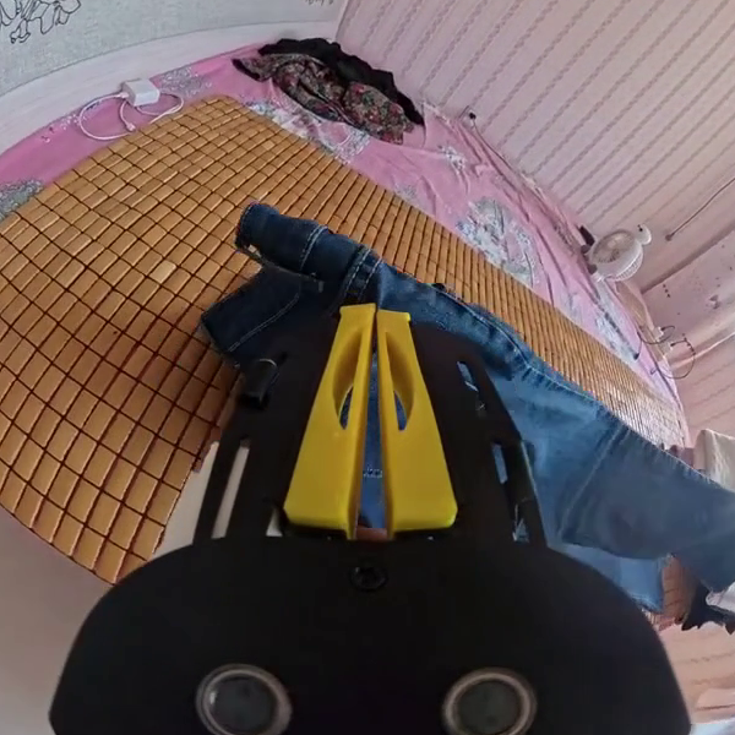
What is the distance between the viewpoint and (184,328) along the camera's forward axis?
1.371 ft

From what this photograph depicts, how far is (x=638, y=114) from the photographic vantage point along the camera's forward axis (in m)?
1.230

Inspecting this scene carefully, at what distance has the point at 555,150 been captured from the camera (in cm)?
157.9

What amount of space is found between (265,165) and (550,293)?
0.946m

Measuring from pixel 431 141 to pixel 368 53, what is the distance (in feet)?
2.867

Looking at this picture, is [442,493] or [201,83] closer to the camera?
[442,493]

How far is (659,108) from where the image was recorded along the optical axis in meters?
1.145

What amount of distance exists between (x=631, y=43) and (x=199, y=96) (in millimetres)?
2141

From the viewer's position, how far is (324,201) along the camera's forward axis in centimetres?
66.7

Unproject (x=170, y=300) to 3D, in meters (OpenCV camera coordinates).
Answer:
(-0.270, -0.082, 0.422)

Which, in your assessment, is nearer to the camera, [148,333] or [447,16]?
[148,333]

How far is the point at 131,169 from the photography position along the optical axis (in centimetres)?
45.2

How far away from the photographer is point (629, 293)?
1641 millimetres

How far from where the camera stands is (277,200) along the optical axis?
23.56 inches

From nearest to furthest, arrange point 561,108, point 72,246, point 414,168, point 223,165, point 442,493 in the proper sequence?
point 442,493, point 72,246, point 223,165, point 414,168, point 561,108

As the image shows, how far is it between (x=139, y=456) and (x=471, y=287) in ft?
2.440

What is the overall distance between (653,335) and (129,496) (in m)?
2.042

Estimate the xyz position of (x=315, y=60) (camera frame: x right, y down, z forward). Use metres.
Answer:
(-0.191, -1.015, 0.847)

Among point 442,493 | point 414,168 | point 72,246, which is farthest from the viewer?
point 414,168

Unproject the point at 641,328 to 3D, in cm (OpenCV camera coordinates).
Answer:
(141.8, -14.0, 143.9)

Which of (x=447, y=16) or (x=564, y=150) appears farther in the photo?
(x=564, y=150)

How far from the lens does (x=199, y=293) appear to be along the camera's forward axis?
0.448 meters

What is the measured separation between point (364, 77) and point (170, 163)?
0.875 metres
